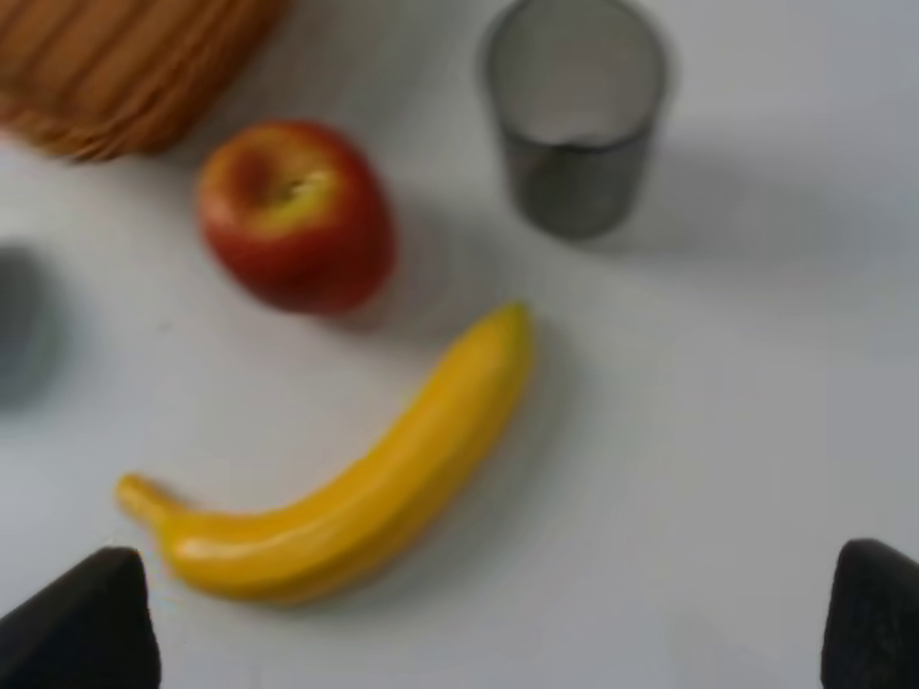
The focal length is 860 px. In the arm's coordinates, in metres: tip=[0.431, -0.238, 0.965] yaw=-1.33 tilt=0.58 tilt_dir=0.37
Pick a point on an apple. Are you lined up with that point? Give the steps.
Apple: at (295, 213)
Going straight down, the gripper lands at: (515, 530)
Gap right in the picture ≈ -0.082 m
Gap up in the picture ≈ 0.121 m
Picture right, in the arm's axes = (cos(yaw), sin(yaw)) = (cos(-1.33), sin(-1.33)) = (0.238, -0.971)
Picture up, in the arm's axes = (-sin(yaw), cos(yaw)) = (0.971, 0.238)
Move = gap right × picture right + gap up × picture up = -0.082 × (0.238, -0.971) + 0.121 × (0.971, 0.238) = (0.098, 0.108) m
Goal = tip + move = (0.431, -0.238) + (0.098, 0.108) = (0.529, -0.130) m
Length of the move = √(0.098² + 0.108²) = 0.146 m
Lined up (within 0.02 m)? 0.146 ≥ 0.02, so no
